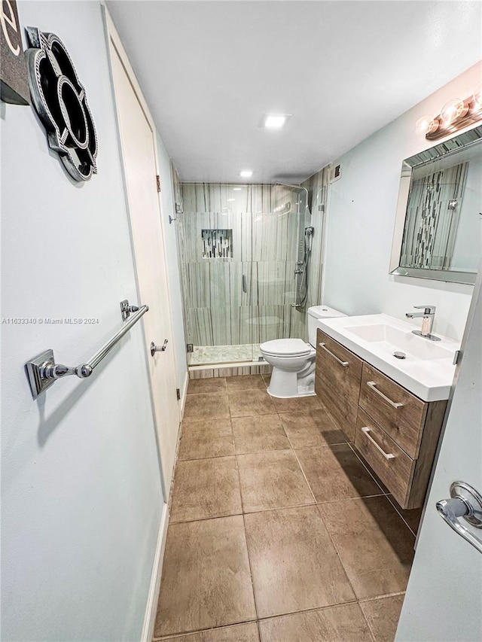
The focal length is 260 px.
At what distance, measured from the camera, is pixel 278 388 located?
8.53ft

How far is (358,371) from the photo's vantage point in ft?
4.63

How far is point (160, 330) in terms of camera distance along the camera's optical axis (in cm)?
157

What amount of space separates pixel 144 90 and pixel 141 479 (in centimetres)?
188

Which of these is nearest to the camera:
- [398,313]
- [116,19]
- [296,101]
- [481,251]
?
[116,19]

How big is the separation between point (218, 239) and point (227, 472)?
254cm

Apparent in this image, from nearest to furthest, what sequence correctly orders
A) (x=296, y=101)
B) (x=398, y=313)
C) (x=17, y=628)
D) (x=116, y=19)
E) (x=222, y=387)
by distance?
(x=17, y=628) → (x=116, y=19) → (x=296, y=101) → (x=398, y=313) → (x=222, y=387)

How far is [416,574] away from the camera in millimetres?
668

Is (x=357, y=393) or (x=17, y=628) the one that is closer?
(x=17, y=628)

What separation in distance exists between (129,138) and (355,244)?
1.85 m

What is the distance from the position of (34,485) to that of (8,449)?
0.10 metres

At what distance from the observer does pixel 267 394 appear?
265 centimetres

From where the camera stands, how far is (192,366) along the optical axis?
10.0 feet

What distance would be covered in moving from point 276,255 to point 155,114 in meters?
2.05

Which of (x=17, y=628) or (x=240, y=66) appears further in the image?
(x=240, y=66)

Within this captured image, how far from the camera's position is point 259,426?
2188 millimetres

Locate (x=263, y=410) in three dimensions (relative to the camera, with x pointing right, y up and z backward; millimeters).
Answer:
(205, -828, -2395)

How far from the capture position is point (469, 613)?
1.67ft

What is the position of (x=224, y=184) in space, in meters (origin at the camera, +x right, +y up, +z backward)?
(-0.20, 1.67, -3.16)

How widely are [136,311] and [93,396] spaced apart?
38cm

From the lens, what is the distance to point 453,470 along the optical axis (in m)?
0.54

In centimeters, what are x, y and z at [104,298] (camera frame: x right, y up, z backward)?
(-41, 7, -78)

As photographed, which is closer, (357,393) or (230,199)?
(357,393)
